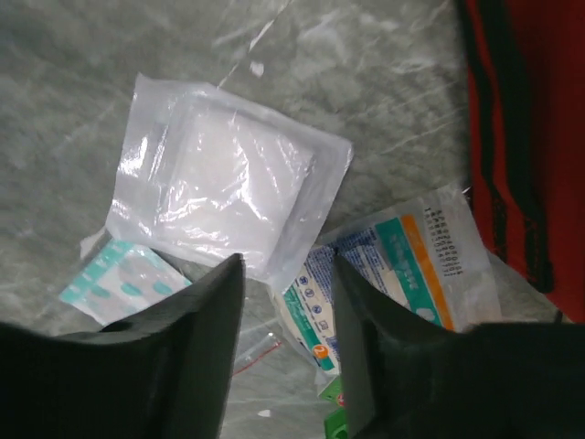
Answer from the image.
Operator: Q: how far are the fingertips from the teal-and-orange printed packet at pixel 402,265? [inches]
Robot: 3.4 inches
Operator: Q: how far are the fingertips from the white gauze packet at pixel 223,187? [inches]
Robot: 2.6 inches
